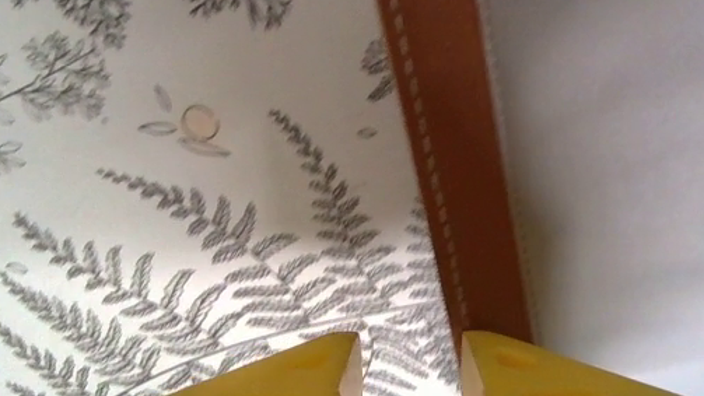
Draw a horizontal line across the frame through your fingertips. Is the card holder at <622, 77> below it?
No.

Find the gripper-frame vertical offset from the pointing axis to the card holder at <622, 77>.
1.8 inches up.

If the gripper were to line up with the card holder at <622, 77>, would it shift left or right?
Right.

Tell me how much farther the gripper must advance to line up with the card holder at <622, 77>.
Around 0.4 inches.

